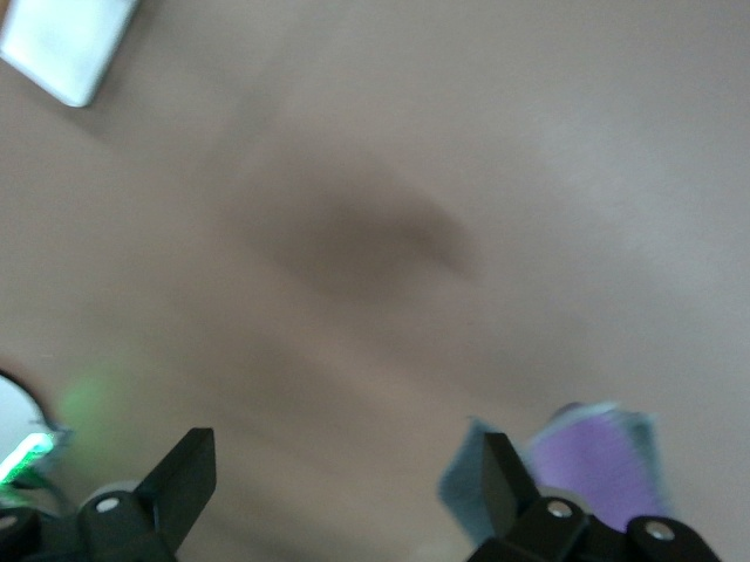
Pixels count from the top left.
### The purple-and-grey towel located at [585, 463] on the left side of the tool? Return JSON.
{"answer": false}

